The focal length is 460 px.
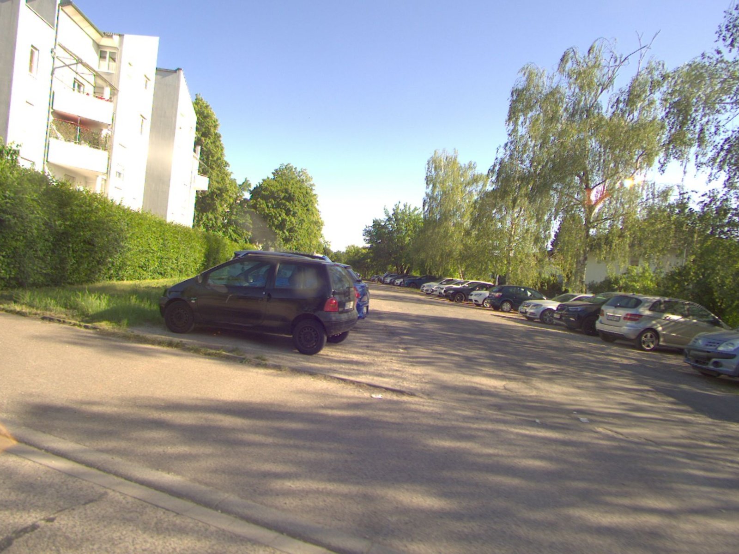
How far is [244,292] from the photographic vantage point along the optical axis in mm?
7363

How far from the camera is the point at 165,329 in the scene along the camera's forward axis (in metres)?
7.79

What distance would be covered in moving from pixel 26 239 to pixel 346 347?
7722mm

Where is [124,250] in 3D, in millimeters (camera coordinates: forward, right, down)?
(14601, -7910, -820)

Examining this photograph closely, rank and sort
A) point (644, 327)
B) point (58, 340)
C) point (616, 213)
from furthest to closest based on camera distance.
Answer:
point (616, 213), point (644, 327), point (58, 340)

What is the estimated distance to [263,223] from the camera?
2755 inches

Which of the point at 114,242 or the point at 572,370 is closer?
the point at 572,370

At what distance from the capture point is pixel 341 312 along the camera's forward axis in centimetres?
736

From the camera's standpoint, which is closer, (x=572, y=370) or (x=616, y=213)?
(x=572, y=370)

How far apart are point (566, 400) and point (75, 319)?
7.83 metres

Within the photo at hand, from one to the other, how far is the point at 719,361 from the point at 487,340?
4.30 meters

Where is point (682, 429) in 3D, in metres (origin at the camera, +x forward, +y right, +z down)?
(5.33, 3.64, 1.70)

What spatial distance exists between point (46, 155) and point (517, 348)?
86.2ft

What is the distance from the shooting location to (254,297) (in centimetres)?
728

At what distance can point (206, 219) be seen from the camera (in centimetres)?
5807

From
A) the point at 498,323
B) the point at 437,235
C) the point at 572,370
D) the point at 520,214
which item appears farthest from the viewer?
the point at 437,235

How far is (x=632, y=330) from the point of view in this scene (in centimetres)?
1320

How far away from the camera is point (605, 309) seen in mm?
14403

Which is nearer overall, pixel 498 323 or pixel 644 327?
pixel 644 327

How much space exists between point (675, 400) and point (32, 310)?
10.6 m

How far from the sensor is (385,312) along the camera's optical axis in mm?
15503

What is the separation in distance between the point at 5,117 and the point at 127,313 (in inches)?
803

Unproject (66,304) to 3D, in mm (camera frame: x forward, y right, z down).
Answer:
(8333, -5625, 492)
